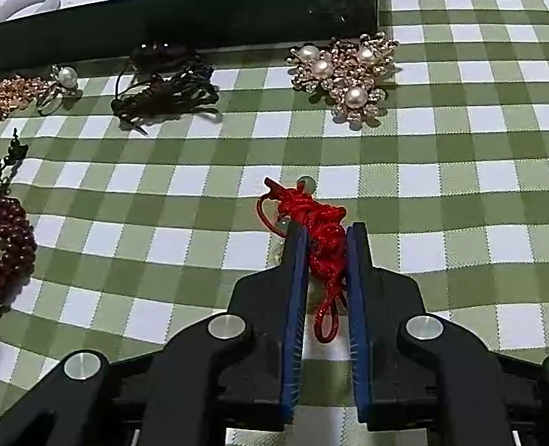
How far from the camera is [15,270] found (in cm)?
16.5

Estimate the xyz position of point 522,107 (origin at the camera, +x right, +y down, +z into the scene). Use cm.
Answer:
(10.1, -4.4, 16.7)

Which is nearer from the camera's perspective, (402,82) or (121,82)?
(402,82)

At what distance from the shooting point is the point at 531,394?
0.225 feet

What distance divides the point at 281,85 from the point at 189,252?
0.285ft

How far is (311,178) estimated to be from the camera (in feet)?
0.56

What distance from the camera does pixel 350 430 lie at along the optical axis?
0.12 meters

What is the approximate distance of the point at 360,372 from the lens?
0.08m

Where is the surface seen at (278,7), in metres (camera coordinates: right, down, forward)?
(0.000, -0.097, 0.196)

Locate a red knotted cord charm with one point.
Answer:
[320, 221]

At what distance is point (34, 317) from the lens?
0.516ft

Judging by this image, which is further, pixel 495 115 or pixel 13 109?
pixel 13 109

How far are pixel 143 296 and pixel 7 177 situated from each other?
10.5cm

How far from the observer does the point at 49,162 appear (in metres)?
0.20

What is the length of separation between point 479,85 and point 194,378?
166mm

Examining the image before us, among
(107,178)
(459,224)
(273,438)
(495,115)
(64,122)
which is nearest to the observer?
(273,438)

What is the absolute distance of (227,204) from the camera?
0.557 ft

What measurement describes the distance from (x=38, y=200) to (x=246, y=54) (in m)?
0.12
